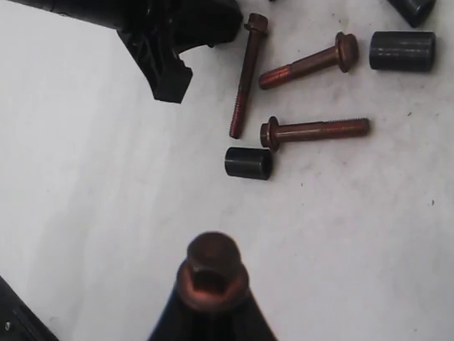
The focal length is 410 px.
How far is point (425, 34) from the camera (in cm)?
20.7
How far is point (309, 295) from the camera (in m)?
0.258
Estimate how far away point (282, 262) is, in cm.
26.8
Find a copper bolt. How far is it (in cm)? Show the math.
Position in the image: (274, 134)
Edge pixels: (261, 133), (367, 133)
Span in pixels = 367 - 261 = 106 px
True span ≈ 6.4 cm
Depth = focal length × true span / span in pixels = 410 × 6.4 / 106 = 24.8 cm
